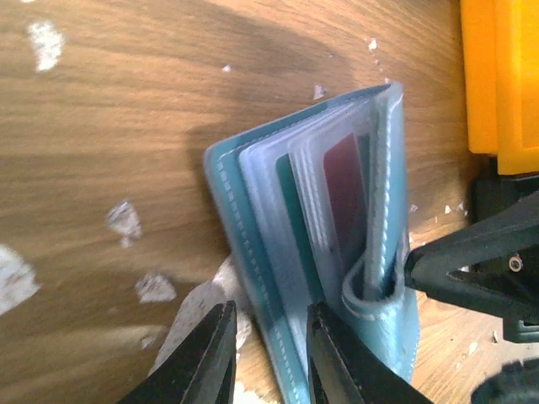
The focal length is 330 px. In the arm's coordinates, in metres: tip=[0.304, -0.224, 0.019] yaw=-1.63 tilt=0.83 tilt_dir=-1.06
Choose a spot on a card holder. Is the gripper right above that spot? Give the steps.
Card holder: pixel (373, 299)
Spot straight below the gripper: (260, 319)
Offset right in the image ≈ 0.009 m
Offset up in the image ≈ 0.011 m
Image right, in the arm's axes = (cos(yaw), sin(yaw)) = (cos(-1.63), sin(-1.63)) = (-0.059, -0.998)
Image up, in the arm's axes = (-sin(yaw), cos(yaw)) = (0.998, -0.059)
Move = offset right × image right + offset up × image up = 0.009 × (-0.059, -0.998) + 0.011 × (0.998, -0.059) = (0.010, -0.010) m
New position = tip + move = (0.304, -0.224) + (0.010, -0.010) = (0.314, -0.234) m
Length of the move = √(0.010² + (-0.010)²) = 0.014 m
Lined up (within 0.02 m)? 0.014 < 0.02, so yes
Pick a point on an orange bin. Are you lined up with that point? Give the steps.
Orange bin: pixel (500, 29)
Spot straight below the gripper: (260, 319)
Offset right in the image ≈ 0.149 m
Offset up in the image ≈ 0.124 m
Image right, in the arm's axes = (cos(yaw), sin(yaw)) = (cos(-1.63), sin(-1.63)) = (-0.059, -0.998)
Image up, in the arm's axes = (-sin(yaw), cos(yaw)) = (0.998, -0.059)
Move = offset right × image right + offset up × image up = 0.149 × (-0.059, -0.998) + 0.124 × (0.998, -0.059) = (0.115, -0.156) m
New position = tip + move = (0.304, -0.224) + (0.115, -0.156) = (0.419, -0.380) m
Length of the move = √(0.115² + (-0.156)²) = 0.194 m
Lined up (within 0.02 m)? 0.194 ≥ 0.02, so no
